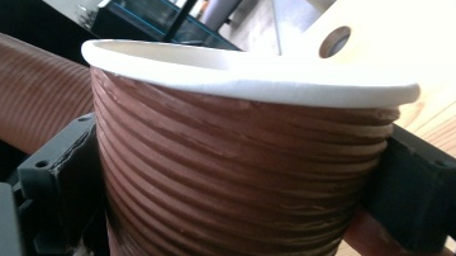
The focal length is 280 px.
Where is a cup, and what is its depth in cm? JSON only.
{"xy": [240, 166], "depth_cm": 5.5}
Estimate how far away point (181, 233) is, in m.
0.061
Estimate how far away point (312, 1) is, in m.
1.457
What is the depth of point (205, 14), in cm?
323.6
